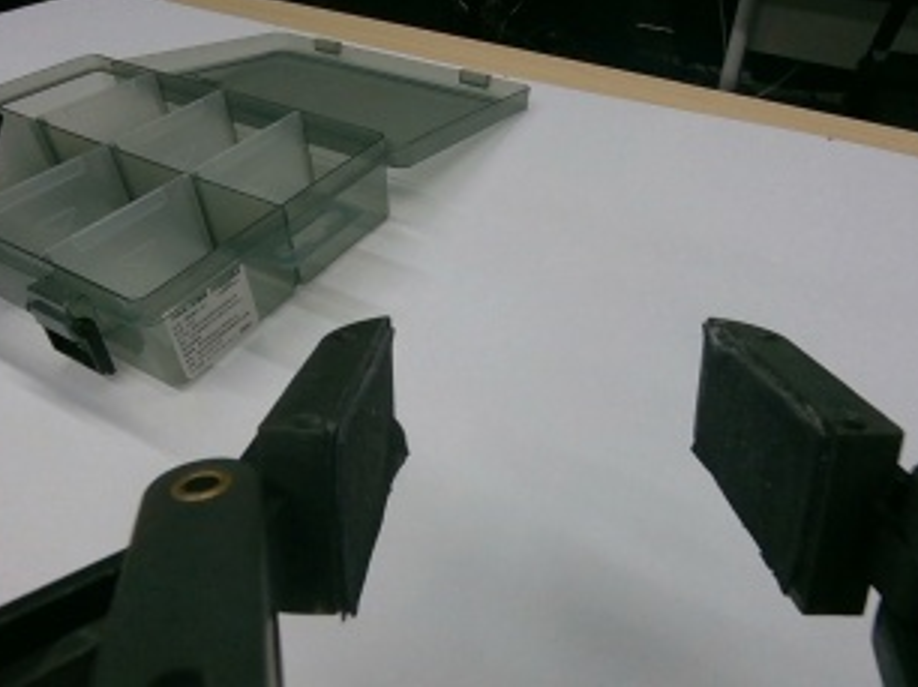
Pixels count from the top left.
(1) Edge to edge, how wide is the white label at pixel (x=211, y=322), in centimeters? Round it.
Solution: 3cm.
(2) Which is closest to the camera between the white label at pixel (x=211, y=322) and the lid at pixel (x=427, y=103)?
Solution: The white label.
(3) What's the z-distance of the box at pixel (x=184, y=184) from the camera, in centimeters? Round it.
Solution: 25cm.
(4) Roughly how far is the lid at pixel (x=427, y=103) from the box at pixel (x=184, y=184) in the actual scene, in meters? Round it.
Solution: 0.18m.
